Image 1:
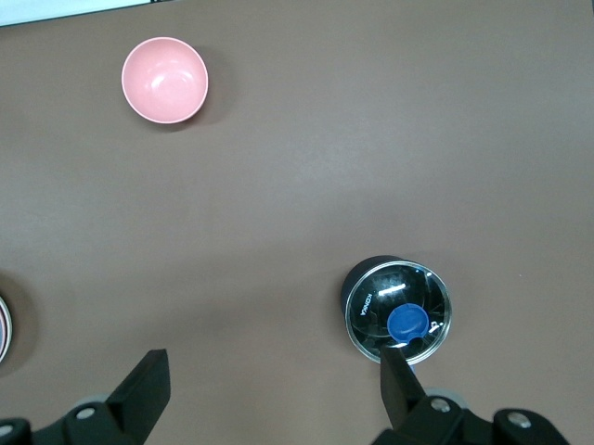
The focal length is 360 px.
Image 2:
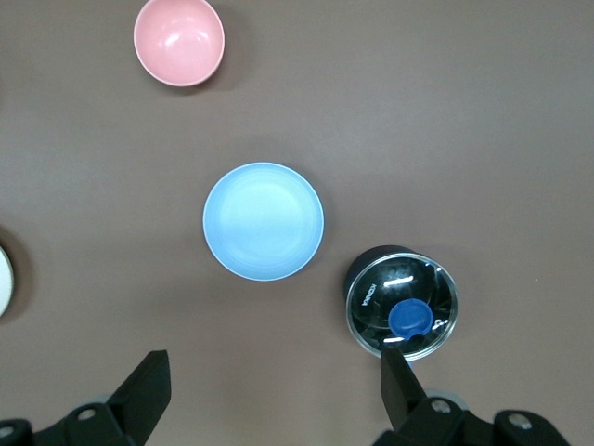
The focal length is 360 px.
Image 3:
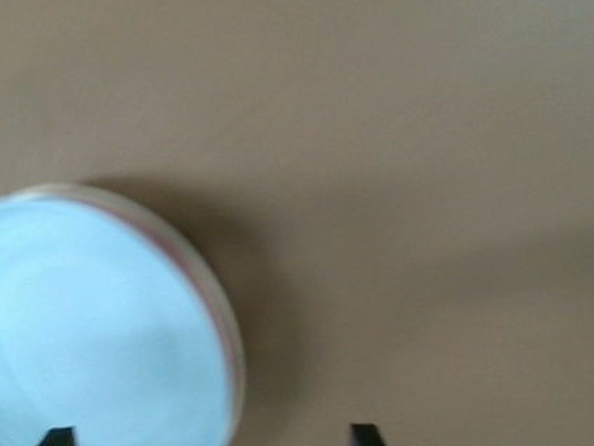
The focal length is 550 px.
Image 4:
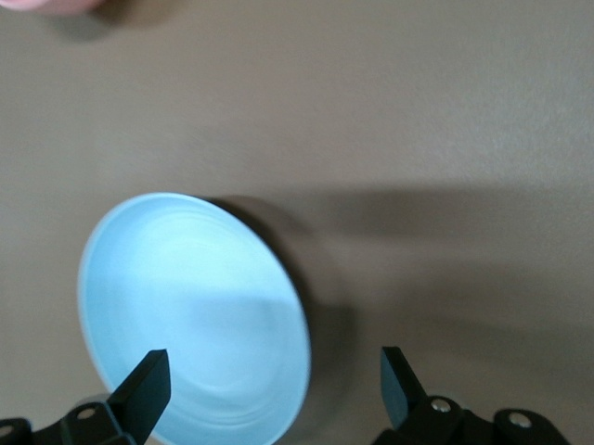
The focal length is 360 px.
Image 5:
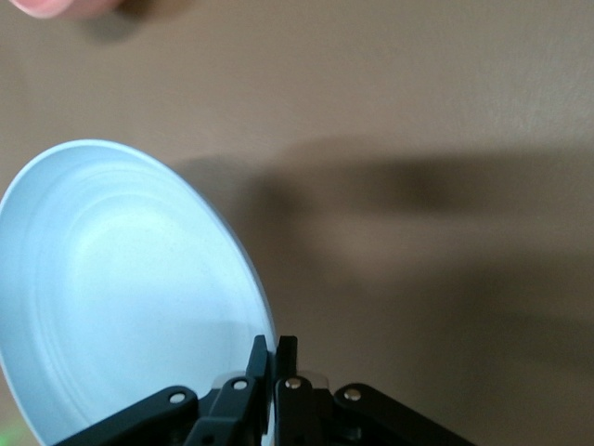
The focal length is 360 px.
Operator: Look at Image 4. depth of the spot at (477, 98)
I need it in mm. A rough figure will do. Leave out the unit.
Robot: 190
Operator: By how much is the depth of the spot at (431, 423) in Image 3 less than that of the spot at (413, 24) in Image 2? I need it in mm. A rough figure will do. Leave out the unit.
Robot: 285
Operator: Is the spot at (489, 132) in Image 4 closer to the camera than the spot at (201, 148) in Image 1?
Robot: Yes
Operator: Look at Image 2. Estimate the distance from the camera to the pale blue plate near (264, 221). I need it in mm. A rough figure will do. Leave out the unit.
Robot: 612
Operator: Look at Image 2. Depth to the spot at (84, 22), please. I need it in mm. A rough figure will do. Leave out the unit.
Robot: 583
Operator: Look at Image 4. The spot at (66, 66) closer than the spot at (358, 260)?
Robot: No
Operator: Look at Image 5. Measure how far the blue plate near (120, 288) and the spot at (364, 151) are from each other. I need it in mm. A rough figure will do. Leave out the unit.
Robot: 161
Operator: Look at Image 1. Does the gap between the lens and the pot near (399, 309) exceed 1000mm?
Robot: No
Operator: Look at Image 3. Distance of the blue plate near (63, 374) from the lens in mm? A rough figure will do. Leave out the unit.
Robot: 292
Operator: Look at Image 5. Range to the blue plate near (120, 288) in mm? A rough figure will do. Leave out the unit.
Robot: 209
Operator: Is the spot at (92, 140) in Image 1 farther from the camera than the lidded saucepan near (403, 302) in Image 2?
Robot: Yes
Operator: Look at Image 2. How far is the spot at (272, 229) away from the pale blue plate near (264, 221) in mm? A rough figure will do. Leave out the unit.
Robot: 19
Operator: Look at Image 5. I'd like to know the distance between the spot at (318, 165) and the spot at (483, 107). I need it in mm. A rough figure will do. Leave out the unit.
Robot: 92
